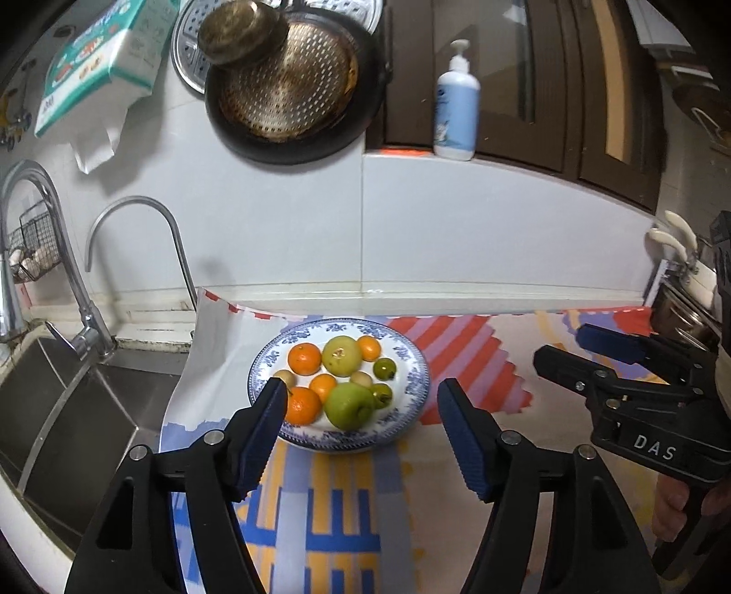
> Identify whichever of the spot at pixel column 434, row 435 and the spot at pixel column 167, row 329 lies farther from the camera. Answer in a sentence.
The spot at pixel column 167, row 329 is the more distant one.
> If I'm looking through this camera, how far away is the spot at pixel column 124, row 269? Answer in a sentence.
That's 15.0 in.
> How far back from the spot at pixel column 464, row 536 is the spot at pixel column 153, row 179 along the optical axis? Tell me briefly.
5.3 in more distance.
